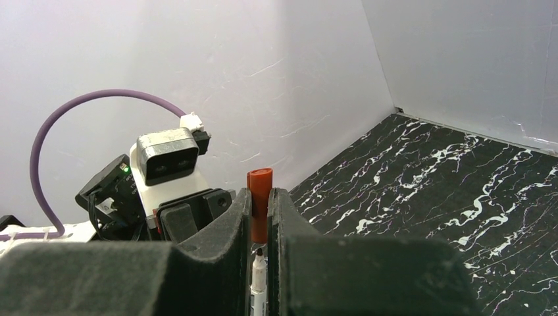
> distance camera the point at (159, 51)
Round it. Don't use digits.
Twenty-four inches
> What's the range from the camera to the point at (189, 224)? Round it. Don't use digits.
Nine inches
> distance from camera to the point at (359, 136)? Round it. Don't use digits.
Thirty-four inches
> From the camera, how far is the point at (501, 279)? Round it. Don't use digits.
Seventeen inches
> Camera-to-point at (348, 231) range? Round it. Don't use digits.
Twenty-five inches
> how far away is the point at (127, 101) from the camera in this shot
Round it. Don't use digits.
Twenty-five inches
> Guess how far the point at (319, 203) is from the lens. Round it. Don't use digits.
Twenty-nine inches
